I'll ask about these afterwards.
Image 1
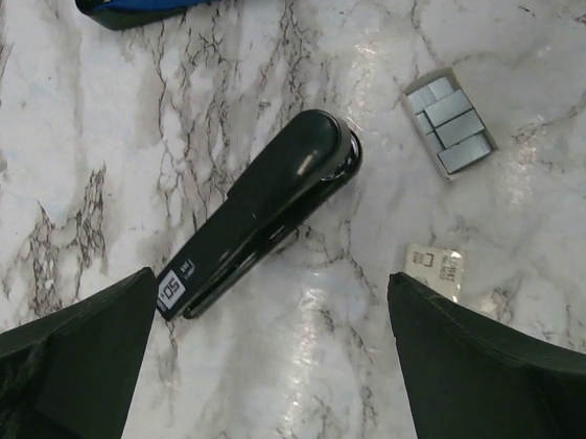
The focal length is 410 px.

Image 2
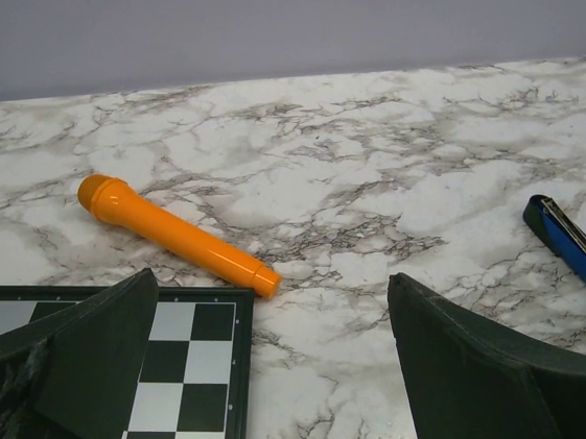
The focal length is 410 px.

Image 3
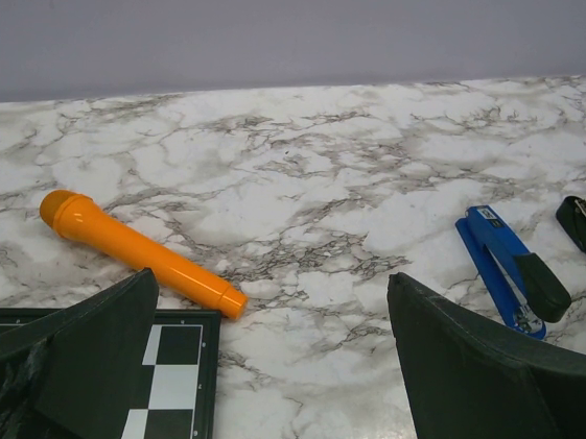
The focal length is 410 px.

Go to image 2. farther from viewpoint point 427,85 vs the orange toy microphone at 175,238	Point 427,85
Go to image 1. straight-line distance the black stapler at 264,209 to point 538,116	0.161 m
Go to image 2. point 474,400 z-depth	0.081 m
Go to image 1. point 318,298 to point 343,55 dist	0.148 m
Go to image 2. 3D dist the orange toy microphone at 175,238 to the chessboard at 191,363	0.125 m
